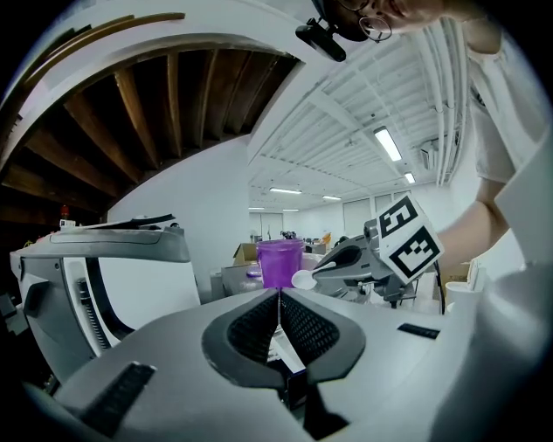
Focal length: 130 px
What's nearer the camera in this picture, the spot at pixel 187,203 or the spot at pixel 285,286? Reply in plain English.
The spot at pixel 285,286 sits closer.
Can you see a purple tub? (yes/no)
Yes.
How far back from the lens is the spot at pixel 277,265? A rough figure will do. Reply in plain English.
Close to 0.4 m.
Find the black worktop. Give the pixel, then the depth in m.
I can't tell, because I don't see any black worktop.
